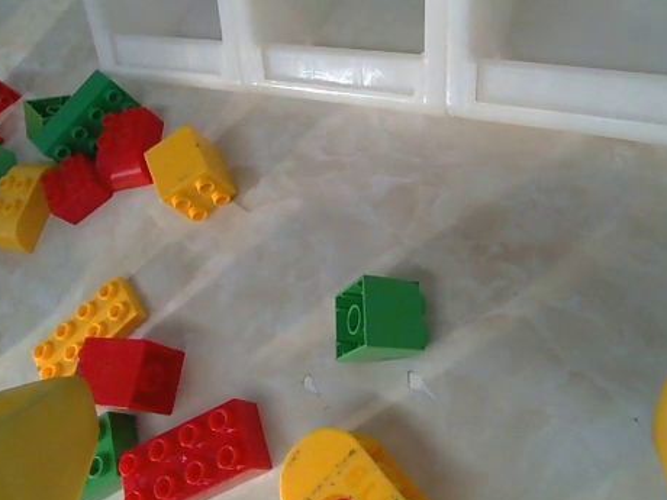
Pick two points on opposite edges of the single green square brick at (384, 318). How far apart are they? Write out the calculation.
Physical size: about 4.3 cm
Opposite edges: (335, 318), (425, 318)
Apparent size = 425 - 335 = 90 px
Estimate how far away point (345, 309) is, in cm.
26.8
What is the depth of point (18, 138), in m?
0.42
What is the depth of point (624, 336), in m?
0.23
